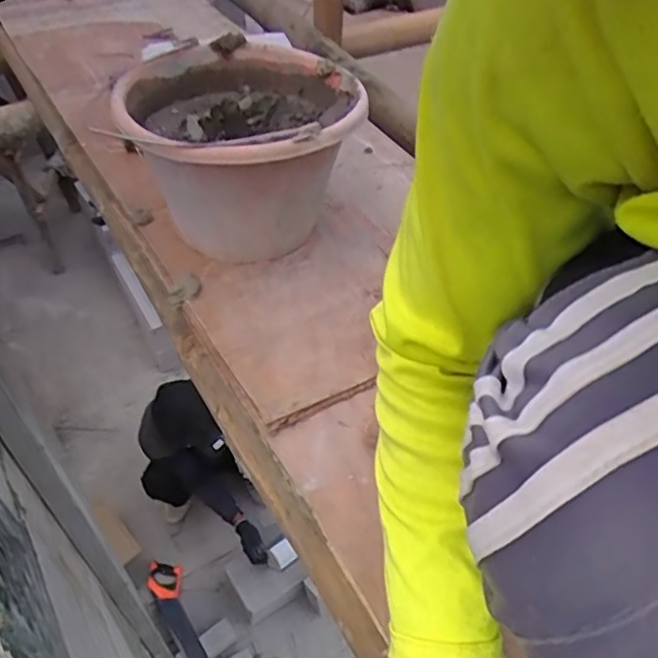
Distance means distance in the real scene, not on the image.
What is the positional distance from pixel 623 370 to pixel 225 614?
7.742 ft

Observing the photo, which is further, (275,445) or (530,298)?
(275,445)

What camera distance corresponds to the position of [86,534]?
1.123m

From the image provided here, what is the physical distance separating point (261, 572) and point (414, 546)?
1.924 meters

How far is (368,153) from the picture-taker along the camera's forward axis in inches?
32.26

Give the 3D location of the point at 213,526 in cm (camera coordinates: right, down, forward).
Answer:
(-45.6, 77.7, 238.2)

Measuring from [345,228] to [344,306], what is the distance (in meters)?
0.136

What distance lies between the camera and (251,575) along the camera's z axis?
2.088 meters

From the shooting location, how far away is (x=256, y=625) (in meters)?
2.192

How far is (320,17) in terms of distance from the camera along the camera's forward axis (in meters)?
1.057

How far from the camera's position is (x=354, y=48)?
45.54 inches

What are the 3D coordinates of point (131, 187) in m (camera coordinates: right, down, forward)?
(-0.259, -0.185, 0.793)

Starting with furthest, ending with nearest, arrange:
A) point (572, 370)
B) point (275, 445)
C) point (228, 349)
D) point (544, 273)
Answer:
point (228, 349) → point (275, 445) → point (544, 273) → point (572, 370)

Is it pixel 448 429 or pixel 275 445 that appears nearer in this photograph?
pixel 448 429

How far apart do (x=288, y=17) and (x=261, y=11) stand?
0.061m

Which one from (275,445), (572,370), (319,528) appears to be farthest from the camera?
(275,445)

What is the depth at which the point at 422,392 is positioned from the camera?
0.334m

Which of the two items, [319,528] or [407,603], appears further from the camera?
[319,528]

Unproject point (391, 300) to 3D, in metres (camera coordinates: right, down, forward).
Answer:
(0.035, -0.016, 0.337)

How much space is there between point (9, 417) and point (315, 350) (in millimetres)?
525

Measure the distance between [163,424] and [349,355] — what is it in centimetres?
151.4

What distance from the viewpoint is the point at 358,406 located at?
55.0 cm

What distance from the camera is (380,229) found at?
0.739 meters
